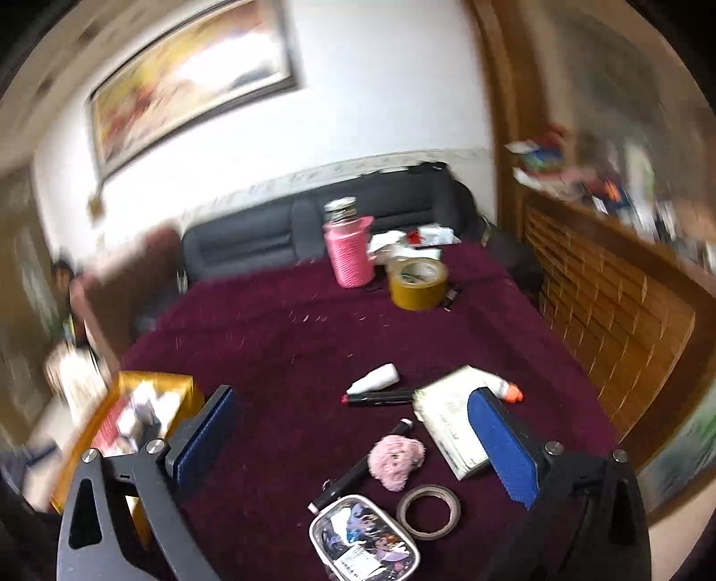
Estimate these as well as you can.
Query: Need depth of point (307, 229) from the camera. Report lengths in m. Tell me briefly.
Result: About 1.456 metres.
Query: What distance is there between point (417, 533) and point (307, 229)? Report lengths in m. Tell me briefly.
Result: roughly 1.461 metres
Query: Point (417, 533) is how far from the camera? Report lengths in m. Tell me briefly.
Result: Approximately 0.177 metres.
